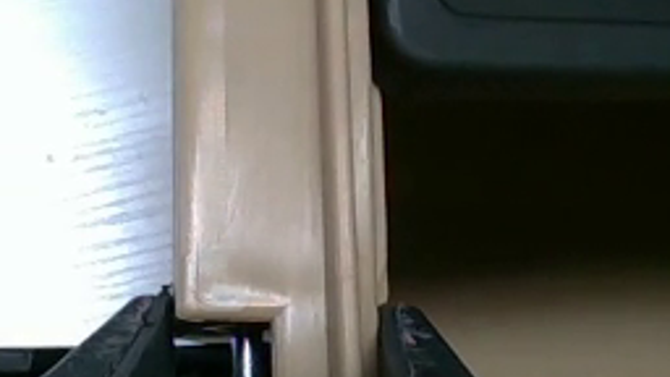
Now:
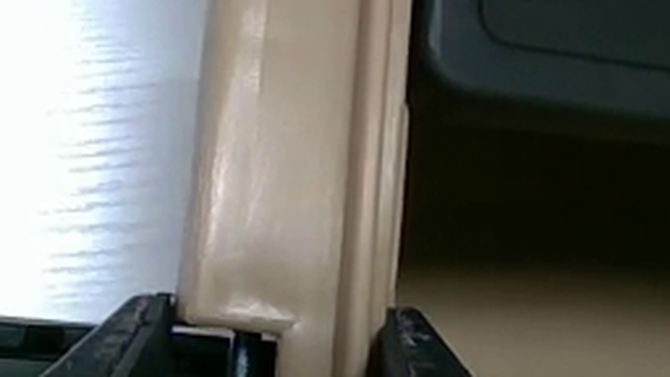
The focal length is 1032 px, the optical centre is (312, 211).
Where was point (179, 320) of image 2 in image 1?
on the gripper
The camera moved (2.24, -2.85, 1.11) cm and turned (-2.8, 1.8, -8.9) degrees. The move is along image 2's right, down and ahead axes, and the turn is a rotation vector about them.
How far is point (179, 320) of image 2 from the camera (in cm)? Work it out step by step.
In image 1: it moves with the camera, so can't triangulate
Estimated depth ~ 13.2 cm
